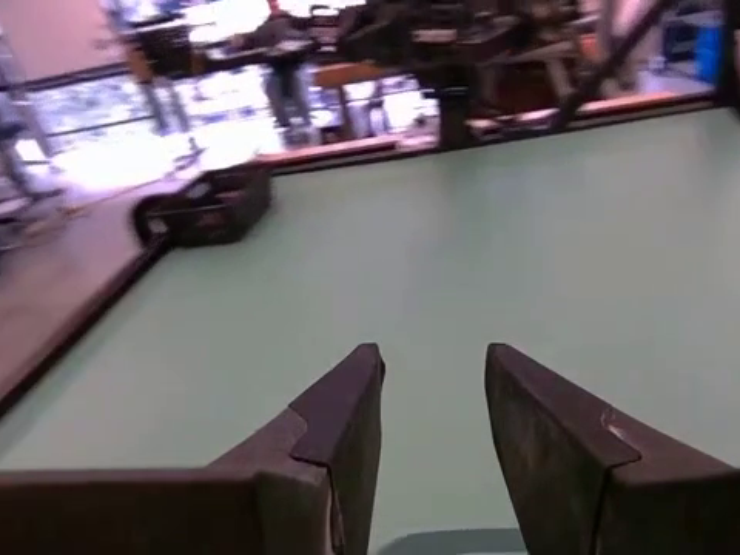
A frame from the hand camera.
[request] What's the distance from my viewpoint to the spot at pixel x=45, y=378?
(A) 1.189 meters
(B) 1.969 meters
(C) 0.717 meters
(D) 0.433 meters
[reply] D
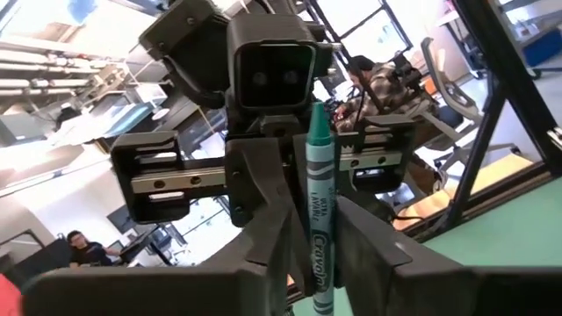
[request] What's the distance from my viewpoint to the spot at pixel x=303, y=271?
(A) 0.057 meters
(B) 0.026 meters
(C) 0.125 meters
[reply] C
